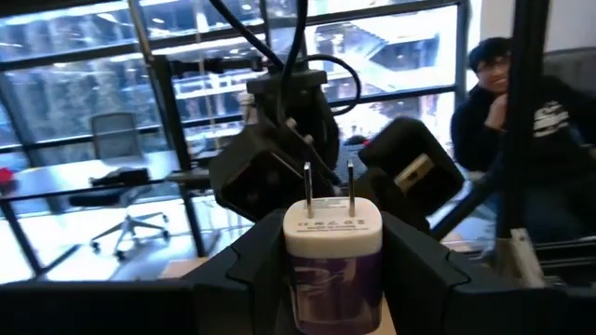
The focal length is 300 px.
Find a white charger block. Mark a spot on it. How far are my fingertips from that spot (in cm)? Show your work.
Where the fingertips would meet: pixel (328, 223), depth ≈ 11.0 cm
White charger block: pixel (333, 240), depth ≈ 8.1 cm
Ahead = object depth − fingertip depth = 8.1 − 11.0 = -2.9 cm
Right of the fingertips ≈ -0.1 cm
Down from the fingertips ≈ 0.0 cm
Straight-line distance = √(ahead² + right² + down²) = √((-2.9)² + (-0.1)² + 0.0²) = 2.9 cm
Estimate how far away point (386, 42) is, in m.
3.11
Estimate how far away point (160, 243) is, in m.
2.63
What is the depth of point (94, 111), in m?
3.19
